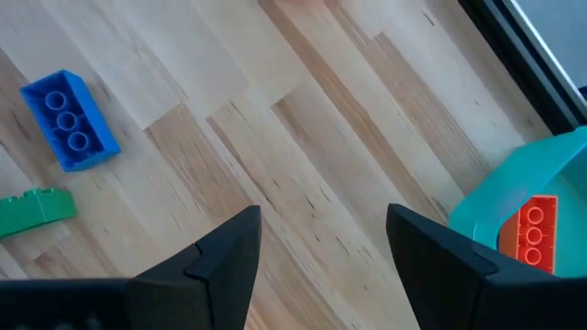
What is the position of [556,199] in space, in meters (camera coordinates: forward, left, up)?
(0.230, -0.200, -0.027)

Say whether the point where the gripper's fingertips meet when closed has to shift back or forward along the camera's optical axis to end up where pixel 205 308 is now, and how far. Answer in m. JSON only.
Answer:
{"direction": "back", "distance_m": 0.051}

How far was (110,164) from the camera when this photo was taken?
0.229 metres

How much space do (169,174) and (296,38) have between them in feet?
0.495

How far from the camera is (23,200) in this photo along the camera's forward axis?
0.195 metres

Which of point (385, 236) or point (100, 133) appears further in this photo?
point (385, 236)

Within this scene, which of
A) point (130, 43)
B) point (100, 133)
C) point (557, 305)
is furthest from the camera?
point (130, 43)

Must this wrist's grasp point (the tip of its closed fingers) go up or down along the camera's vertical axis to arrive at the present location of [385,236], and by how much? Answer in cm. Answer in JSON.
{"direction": "down", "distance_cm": 4.2}

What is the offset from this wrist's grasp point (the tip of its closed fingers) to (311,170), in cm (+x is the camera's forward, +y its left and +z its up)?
(13.6, 0.1, 1.5)

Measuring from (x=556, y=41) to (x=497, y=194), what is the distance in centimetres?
15.9

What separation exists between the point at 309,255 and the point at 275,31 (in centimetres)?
18.6

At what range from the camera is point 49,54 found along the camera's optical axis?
22.6 cm

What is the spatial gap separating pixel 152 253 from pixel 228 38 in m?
0.181

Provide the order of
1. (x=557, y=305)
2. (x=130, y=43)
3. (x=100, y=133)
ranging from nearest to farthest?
1. (x=557, y=305)
2. (x=100, y=133)
3. (x=130, y=43)

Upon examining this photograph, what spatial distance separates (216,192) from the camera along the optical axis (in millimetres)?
237

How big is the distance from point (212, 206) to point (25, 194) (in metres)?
0.122

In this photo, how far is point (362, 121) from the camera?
0.819 ft

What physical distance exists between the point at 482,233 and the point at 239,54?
0.725ft

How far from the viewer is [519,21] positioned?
0.244 meters

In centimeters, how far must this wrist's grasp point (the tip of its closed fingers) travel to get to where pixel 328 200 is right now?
13.8

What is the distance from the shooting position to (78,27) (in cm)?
22.8

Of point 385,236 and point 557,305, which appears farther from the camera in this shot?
point 385,236

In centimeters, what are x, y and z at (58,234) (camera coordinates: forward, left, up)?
(22.5, 18.5, -5.3)

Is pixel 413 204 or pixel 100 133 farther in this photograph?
pixel 413 204

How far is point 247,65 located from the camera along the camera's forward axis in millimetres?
241

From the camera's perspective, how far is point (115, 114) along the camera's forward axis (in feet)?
0.755

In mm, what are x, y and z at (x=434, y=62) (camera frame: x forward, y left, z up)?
(256, -116, 89)
